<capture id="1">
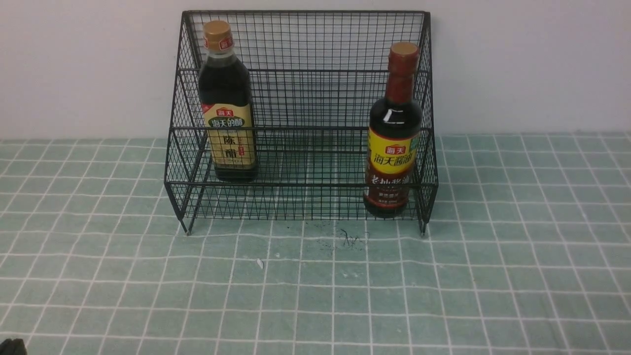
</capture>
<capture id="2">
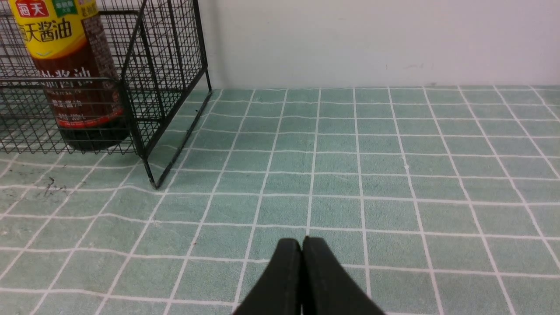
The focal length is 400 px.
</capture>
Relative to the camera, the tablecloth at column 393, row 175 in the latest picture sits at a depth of 40.5cm.
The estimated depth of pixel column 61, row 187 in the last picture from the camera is 42.1cm.
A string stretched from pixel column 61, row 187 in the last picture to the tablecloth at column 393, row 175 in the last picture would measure 34.7cm.
